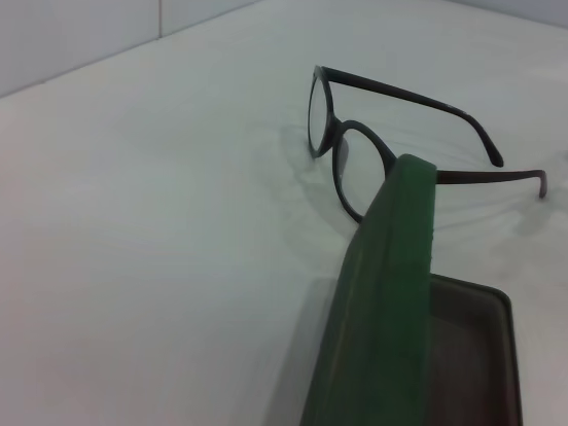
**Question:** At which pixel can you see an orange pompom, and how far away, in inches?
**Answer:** Not in view

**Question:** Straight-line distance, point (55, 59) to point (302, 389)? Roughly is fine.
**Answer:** 13in

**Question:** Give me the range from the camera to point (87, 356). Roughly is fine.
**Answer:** 10in

